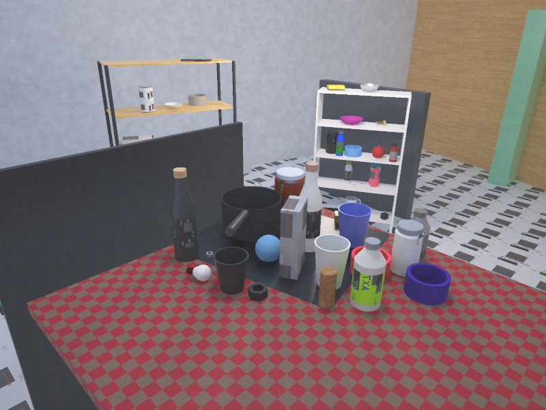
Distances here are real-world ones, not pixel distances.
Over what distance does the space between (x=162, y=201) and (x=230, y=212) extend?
0.36 metres

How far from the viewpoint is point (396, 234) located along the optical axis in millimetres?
945

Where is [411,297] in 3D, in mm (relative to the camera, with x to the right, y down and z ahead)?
(299, 200, 893)

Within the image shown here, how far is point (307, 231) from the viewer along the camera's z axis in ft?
3.43

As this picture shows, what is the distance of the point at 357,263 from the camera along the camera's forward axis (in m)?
0.83

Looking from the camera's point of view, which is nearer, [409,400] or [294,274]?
[409,400]

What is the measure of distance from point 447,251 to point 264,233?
1908 millimetres

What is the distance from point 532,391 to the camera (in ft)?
2.21

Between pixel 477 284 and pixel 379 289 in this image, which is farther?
pixel 477 284

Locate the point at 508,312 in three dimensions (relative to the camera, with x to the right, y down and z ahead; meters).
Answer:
(0.490, 0.223, 0.857)

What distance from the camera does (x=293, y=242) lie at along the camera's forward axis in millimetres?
917

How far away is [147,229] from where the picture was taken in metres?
1.35

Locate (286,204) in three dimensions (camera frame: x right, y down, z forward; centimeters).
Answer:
(3.0, -0.1, 91.9)

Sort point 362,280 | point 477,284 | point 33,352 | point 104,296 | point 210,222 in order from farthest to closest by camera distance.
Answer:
point 210,222 → point 33,352 → point 477,284 → point 104,296 → point 362,280

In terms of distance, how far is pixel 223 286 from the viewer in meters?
0.90

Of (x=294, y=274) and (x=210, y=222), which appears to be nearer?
(x=294, y=274)

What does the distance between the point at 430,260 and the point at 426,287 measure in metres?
0.20

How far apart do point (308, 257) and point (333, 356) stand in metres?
0.34

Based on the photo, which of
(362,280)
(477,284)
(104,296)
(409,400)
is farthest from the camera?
(477,284)

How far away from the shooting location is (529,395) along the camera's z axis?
0.67 metres

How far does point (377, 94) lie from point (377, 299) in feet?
5.52

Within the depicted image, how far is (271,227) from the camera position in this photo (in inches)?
44.38

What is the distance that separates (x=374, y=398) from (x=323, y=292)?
23.5 centimetres
